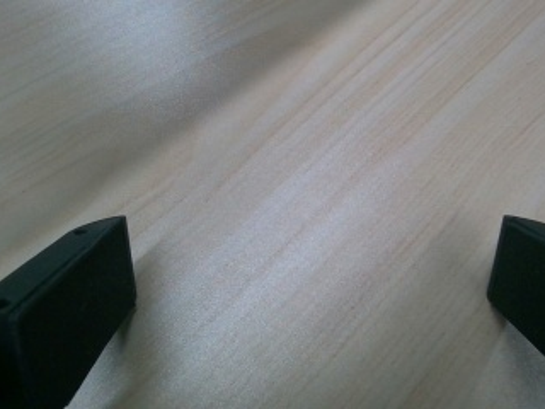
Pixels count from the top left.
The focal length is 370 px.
point (464, 256) depth (from camera) (centimetres): 13.2
point (458, 372)–point (464, 256) distance (centimetres): 3.9
point (278, 334) distance from viewpoint (centimetres): 12.2
distance from camera to point (322, 346) (centimetres): 12.0
Euclidean distance point (322, 346) to point (278, 334) (centimetres): 1.5
